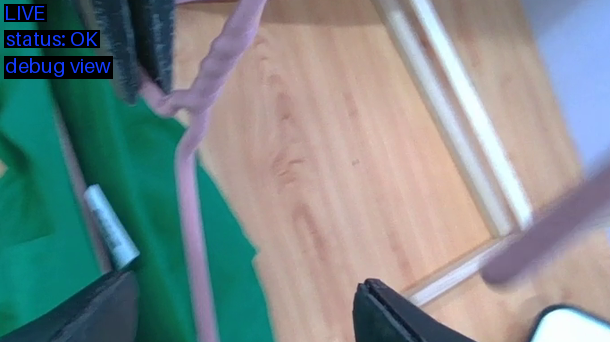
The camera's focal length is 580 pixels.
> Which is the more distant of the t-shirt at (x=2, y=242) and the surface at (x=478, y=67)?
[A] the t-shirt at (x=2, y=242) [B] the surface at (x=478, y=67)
B
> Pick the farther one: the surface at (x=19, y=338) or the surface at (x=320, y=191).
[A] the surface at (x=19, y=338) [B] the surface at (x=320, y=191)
B
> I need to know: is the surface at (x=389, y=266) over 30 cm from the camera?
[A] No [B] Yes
B
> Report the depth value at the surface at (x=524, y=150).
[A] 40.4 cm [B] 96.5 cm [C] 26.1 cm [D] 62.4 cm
D
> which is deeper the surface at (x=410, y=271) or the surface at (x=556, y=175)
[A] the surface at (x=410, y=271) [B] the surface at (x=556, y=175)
B
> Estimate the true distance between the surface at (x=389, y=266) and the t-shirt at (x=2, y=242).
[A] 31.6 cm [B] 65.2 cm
A
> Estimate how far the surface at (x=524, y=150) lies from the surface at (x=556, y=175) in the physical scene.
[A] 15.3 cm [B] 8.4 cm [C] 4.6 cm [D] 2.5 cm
C
